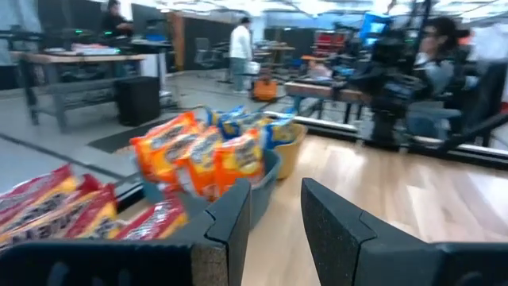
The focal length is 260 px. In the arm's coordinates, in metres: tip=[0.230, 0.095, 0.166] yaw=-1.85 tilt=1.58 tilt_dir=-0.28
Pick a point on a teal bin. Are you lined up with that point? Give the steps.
Teal bin: at (196, 203)
Spot straight below the gripper: below the picture
Offset right in the picture ≈ -0.082 m
Offset up in the picture ≈ 0.196 m
Picture right, in the arm's axes = (cos(yaw), sin(yaw)) = (cos(-1.85), sin(-1.85)) = (-0.276, -0.961)
Picture up, in the arm's axes = (-sin(yaw), cos(yaw)) = (0.961, -0.276)
Move = offset right × picture right + offset up × picture up = -0.082 × (-0.276, -0.961) + 0.196 × (0.961, -0.276) = (0.211, 0.025) m
Goal = tip + move = (0.230, 0.095) + (0.211, 0.025) = (0.441, 0.120) m
Distance to move = √(0.211² + 0.025²) = 0.212 m
Lined up (within 0.02 m)? 0.212 ≥ 0.02, so no
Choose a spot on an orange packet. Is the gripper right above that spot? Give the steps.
Orange packet: at (194, 163)
Spot straight below the gripper: below the picture
Offset right in the picture ≈ -0.085 m
Offset up in the picture ≈ 0.207 m
Picture right, in the arm's axes = (cos(yaw), sin(yaw)) = (cos(-1.85), sin(-1.85)) = (-0.276, -0.961)
Picture up, in the arm's axes = (-sin(yaw), cos(yaw)) = (0.961, -0.276)
Move = offset right × picture right + offset up × picture up = -0.085 × (-0.276, -0.961) + 0.207 × (0.961, -0.276) = (0.222, 0.025) m
Goal = tip + move = (0.230, 0.095) + (0.222, 0.025) = (0.452, 0.120) m
Distance to move = √(0.222² + 0.025²) = 0.223 m
Lined up (within 0.02 m)? 0.223 ≥ 0.02, so no
